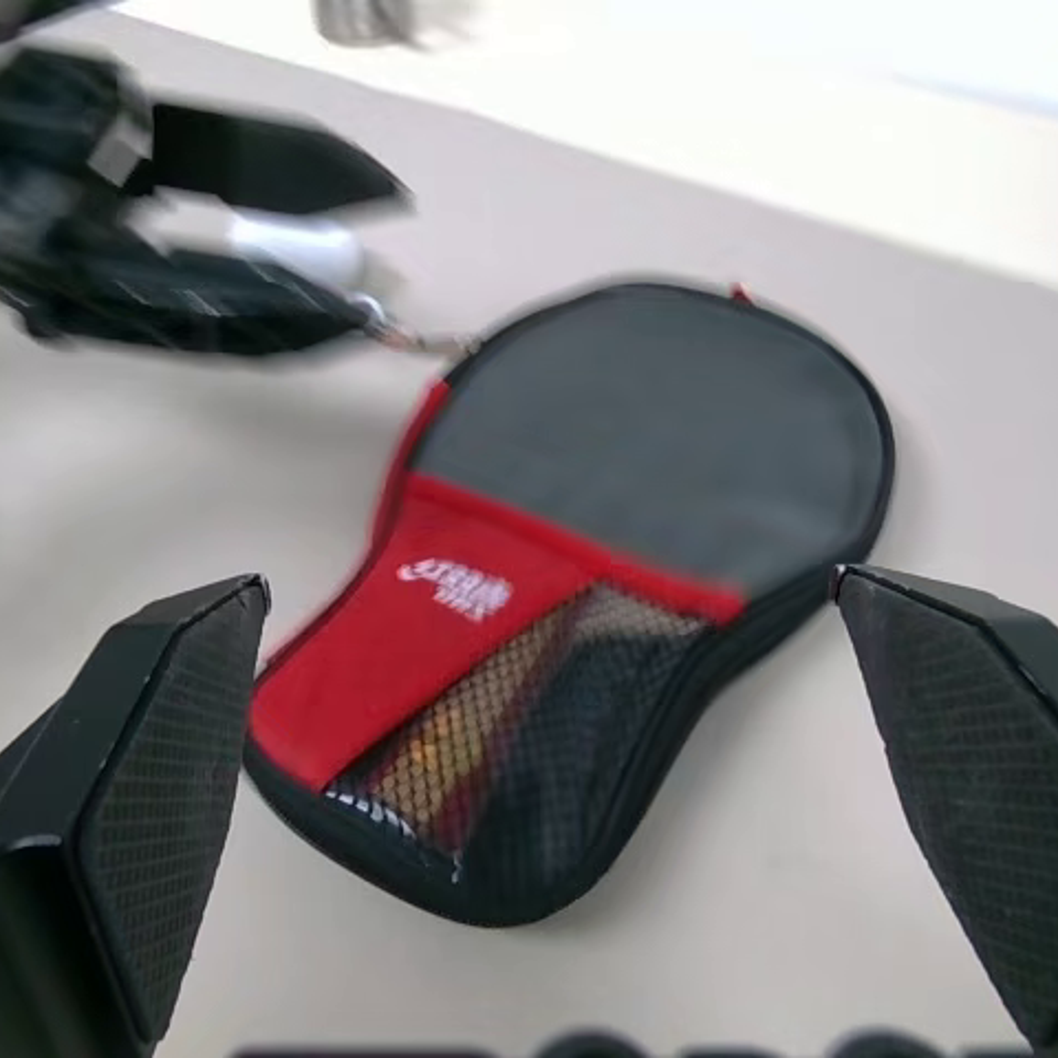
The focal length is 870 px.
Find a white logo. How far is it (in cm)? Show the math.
Position in the image: (472, 594)
Endpoints: (399, 570), (503, 605)
Span in pixels = √((503 - 399)² + (605 - 570)²) = 110 px
Physical span ≈ 3.5 cm
Distance from the camera = focal length · physical span / span in pixels = 870 · 3.5 / 110 = 27.7 cm
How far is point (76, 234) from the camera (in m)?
0.200
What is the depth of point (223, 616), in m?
0.090
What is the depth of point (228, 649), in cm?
9.2
